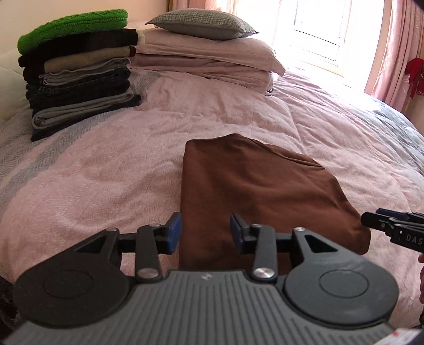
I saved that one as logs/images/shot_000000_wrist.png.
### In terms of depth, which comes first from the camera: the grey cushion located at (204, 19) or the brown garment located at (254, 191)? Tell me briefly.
The brown garment, I think.

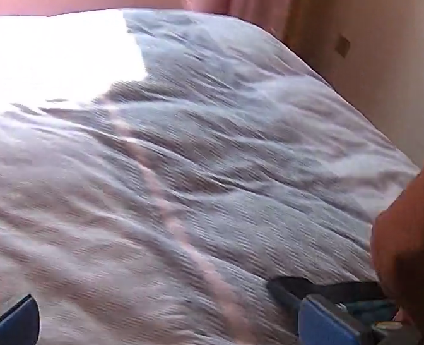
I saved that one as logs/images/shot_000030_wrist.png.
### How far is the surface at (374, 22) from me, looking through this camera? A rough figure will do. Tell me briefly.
About 1818 millimeters from the camera.

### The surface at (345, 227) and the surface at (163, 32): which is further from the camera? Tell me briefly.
The more distant is the surface at (163, 32).

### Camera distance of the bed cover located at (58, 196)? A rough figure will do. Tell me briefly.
Estimated at 630 millimeters.

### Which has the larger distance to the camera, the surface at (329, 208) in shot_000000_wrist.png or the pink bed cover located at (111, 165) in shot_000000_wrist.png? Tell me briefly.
The pink bed cover located at (111, 165) in shot_000000_wrist.png lies farther out.

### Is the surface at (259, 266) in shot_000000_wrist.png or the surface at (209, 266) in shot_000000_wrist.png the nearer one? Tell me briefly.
Looks like the surface at (259, 266) in shot_000000_wrist.png.

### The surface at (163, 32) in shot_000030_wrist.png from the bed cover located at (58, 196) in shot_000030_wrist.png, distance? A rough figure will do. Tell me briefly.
It comes to 599 millimeters.

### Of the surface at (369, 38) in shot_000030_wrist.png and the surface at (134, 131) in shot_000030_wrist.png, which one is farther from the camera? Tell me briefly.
My answer is the surface at (369, 38) in shot_000030_wrist.png.

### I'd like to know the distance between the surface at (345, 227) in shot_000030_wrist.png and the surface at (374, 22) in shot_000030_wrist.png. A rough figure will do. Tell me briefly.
About 1394 millimeters.

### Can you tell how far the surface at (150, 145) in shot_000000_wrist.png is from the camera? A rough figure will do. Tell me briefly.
Its depth is about 361 millimeters.

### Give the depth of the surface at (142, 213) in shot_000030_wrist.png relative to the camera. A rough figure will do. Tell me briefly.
645 millimeters.

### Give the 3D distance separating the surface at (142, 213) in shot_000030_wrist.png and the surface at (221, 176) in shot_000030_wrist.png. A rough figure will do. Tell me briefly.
157 millimeters

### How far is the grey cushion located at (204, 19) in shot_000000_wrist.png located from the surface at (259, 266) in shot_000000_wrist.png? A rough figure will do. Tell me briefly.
Roughly 848 millimeters.

